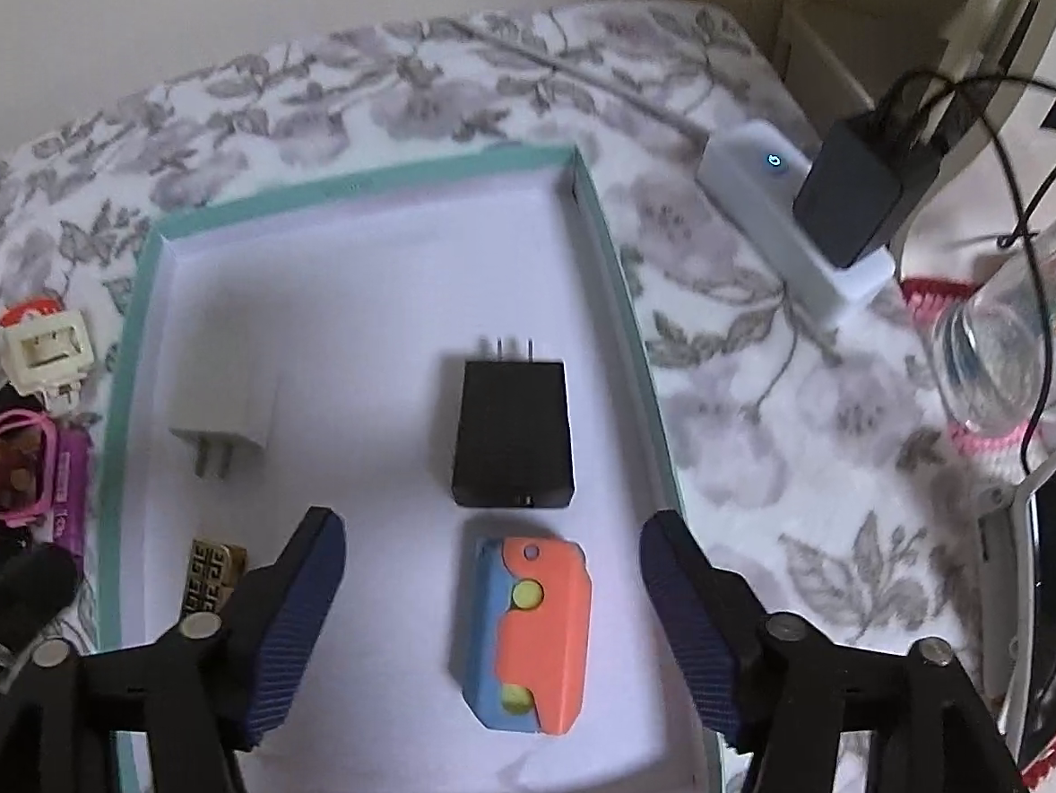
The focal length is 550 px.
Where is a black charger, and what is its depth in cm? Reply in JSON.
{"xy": [515, 434], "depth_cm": 19.2}
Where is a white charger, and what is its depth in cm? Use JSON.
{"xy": [223, 407], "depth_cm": 20.6}
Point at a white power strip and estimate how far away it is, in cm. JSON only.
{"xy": [783, 214], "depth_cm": 23.2}
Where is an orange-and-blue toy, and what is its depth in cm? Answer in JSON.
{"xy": [528, 636], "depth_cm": 16.8}
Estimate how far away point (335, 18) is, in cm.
37.0
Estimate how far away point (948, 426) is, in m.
0.208
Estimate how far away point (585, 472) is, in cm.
21.3
